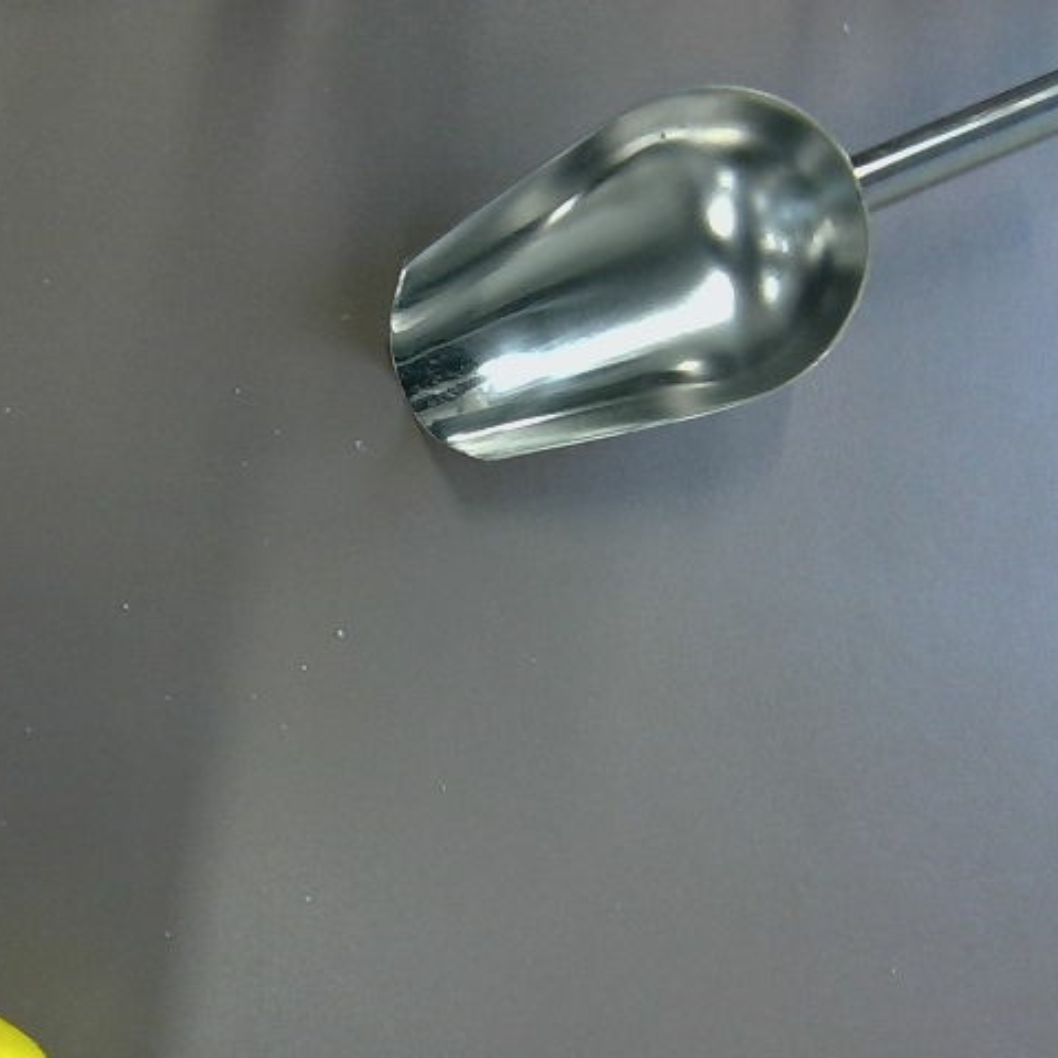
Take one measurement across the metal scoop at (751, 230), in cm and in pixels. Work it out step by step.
Actual size ≈ 9.1 cm
Edges: (716, 89), (788, 380)
Apparent size = √((788 − 716)² + (380 − 89)²) = 300 px
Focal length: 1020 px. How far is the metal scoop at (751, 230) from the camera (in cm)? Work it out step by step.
Depth = focal length × actual size / apparent size = 1020 × 9.1 / 300 = 30.9 cm
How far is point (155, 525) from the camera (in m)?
0.33
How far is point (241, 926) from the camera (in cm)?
33.0
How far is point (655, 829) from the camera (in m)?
0.34
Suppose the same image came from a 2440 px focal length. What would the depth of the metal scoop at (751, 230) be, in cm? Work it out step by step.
Depth = focal length × actual size / apparent size = 2440 × 9.1 / 300 = 74.0 cm
